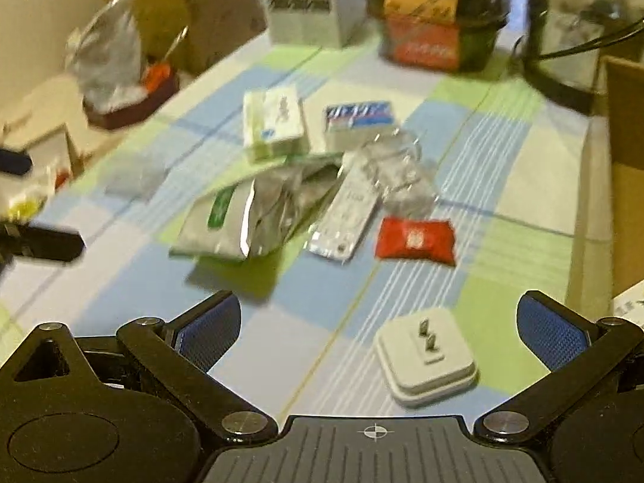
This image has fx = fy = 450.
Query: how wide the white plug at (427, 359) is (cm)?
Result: 6.0 centimeters
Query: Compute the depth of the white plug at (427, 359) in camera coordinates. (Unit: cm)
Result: 28.0 centimeters
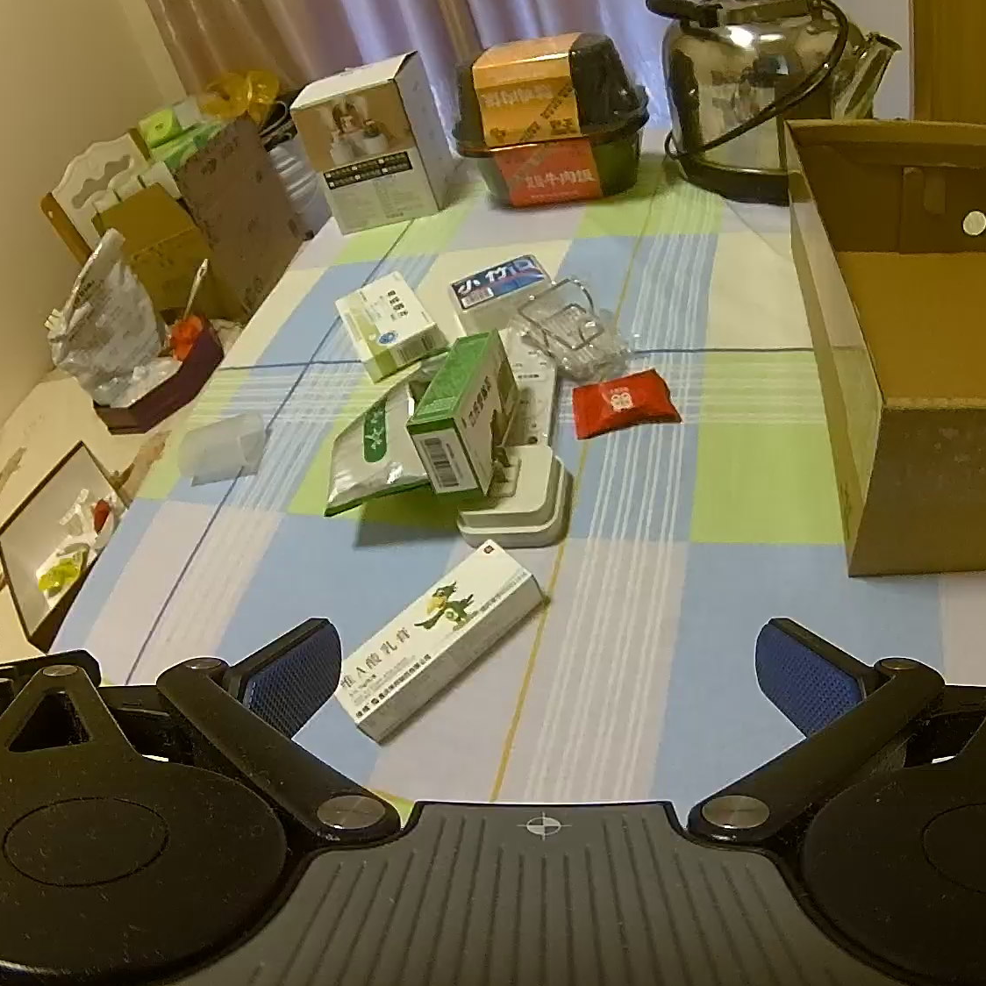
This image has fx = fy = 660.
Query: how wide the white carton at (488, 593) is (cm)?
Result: 4.6 centimeters
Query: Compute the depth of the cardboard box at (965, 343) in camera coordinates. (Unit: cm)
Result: 41.9 centimeters
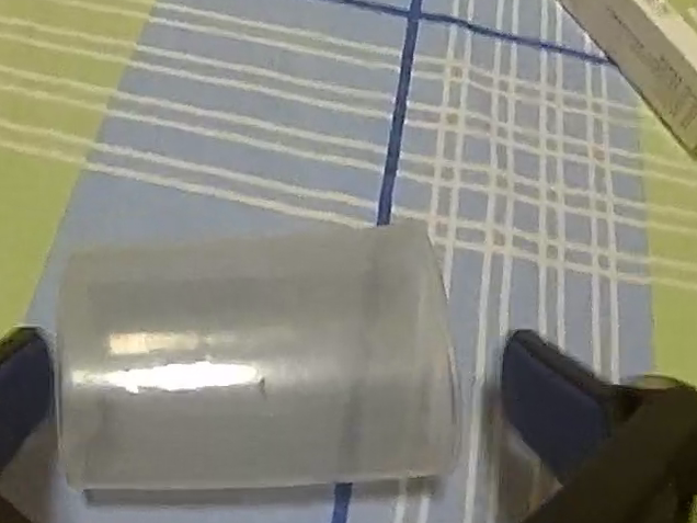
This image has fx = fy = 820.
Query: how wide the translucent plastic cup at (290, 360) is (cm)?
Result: 4.5 centimeters
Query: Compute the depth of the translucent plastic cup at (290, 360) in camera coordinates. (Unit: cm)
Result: 13.5 centimeters
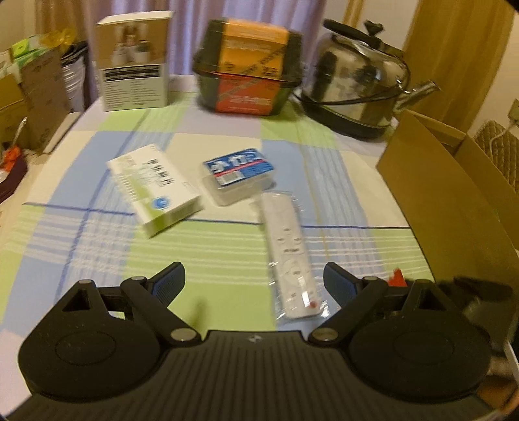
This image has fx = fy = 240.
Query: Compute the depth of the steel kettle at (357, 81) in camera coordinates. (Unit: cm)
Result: 38.6 centimeters
